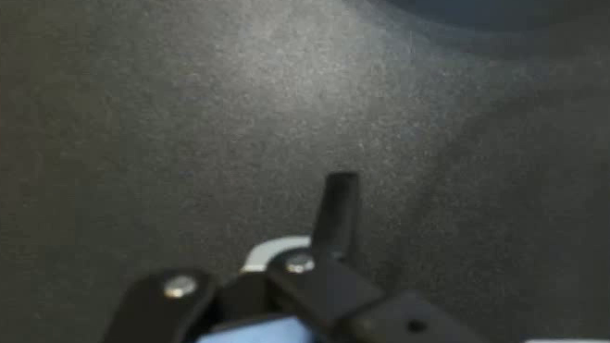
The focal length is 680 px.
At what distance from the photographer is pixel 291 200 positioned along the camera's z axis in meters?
0.249

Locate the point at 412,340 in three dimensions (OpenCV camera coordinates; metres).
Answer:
(0.014, 0.022, 0.090)

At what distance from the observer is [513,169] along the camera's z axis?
0.799ft

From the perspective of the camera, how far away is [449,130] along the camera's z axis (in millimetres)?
247

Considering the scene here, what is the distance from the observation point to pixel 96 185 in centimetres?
25.4

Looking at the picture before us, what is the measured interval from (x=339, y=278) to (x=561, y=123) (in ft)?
0.529

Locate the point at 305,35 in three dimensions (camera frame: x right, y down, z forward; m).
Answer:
(0.000, -0.051, 0.254)

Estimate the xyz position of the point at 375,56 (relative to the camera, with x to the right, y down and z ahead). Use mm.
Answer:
(26, -43, 251)

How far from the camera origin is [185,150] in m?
0.253

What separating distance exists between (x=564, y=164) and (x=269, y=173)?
0.357 ft

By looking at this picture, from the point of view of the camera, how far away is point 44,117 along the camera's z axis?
0.258 meters

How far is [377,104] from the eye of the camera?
0.819ft

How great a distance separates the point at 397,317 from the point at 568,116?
17.7 centimetres

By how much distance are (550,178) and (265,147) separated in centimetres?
10.6

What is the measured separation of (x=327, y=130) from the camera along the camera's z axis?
0.250 m

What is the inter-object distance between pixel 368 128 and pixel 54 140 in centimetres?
11.1

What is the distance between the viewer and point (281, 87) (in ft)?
0.830

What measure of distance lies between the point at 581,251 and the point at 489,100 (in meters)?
0.066

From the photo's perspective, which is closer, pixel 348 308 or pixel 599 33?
pixel 348 308

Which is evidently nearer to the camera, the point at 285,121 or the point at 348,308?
the point at 348,308
